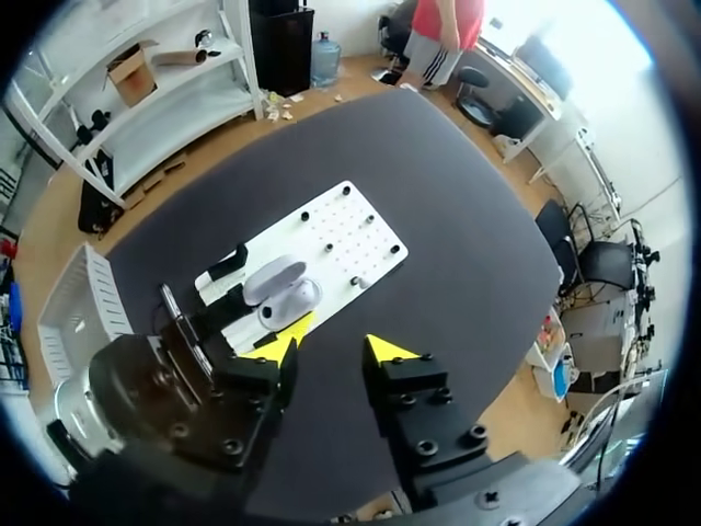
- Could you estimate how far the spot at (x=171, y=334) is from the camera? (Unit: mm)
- Somewhere near 131 millimetres.
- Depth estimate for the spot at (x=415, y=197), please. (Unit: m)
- It's 0.390 metres away.
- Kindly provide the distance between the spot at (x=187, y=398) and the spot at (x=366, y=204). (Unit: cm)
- About 34.8 centimetres apart.
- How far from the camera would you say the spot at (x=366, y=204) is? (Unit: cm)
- That's 36.7 centimetres.
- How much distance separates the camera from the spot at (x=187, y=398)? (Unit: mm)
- It's roughly 117 millimetres from the lens.
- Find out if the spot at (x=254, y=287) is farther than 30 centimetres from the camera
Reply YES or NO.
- NO
